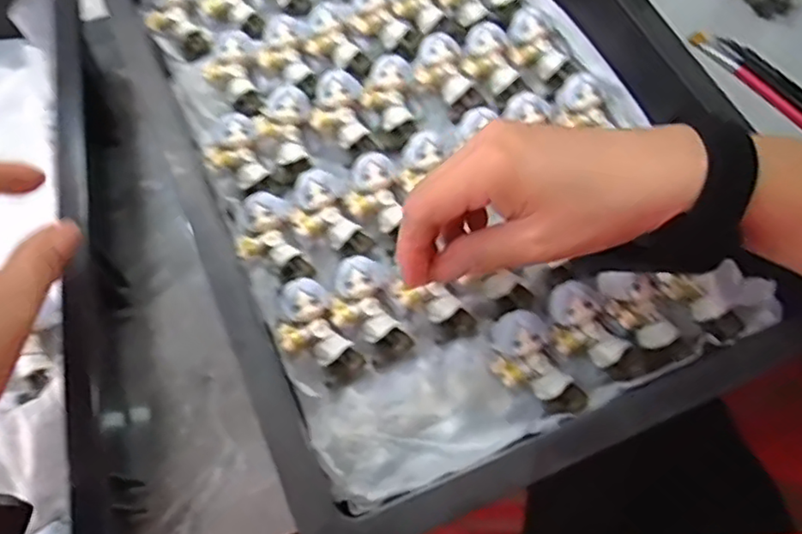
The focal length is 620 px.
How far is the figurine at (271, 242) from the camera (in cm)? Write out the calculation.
Edge pixels: (251, 194), (286, 281)
True size ≈ 5.8 cm
Size in pixels = sqrt((286 - 251)^2 + (281 - 194)^2) = 94 px
Distance = focal length * true size / size in pixels = 620 * 5.8 / 94 = 38.3 cm
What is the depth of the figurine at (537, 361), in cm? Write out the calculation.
Edge pixels: (505, 313), (564, 413)
True size ≈ 6.6 cm
Size in pixels = sqrt((564 - 505)^2 + (413 - 313)^2) = 116 px
Distance = focal length * true size / size in pixels = 620 * 6.6 / 116 = 35.3 cm
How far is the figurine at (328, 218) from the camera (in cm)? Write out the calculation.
Edge pixels: (301, 173), (347, 256)
True size ≈ 5.9 cm
Size in pixels = sqrt((347 - 301)^2 + (256 - 173)^2) = 95 px
Distance = focal length * true size / size in pixels = 620 * 5.9 / 95 = 38.5 cm
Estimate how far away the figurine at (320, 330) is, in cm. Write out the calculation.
Edge pixels: (286, 283), (342, 383)
True size ≈ 6.5 cm
Size in pixels = sqrt((342 - 286)^2 + (383 - 283)^2) = 115 px
Distance = focal length * true size / size in pixels = 620 * 6.5 / 115 = 35.0 cm
